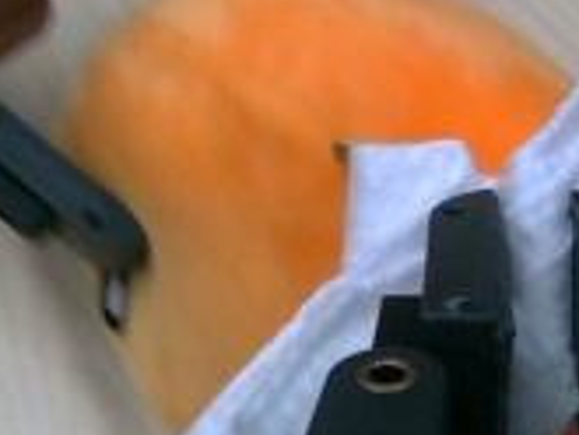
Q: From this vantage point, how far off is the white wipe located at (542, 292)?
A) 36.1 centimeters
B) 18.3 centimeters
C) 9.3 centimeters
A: C
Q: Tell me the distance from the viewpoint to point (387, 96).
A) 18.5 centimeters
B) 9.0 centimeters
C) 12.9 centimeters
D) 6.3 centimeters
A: C
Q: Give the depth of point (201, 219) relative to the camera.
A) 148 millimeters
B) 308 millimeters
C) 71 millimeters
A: A
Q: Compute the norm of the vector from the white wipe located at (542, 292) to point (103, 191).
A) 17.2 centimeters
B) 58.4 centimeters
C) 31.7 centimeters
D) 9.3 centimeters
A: D
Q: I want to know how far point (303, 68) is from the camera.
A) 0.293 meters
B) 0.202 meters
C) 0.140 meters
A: C
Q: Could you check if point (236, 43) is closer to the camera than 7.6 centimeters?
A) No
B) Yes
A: A
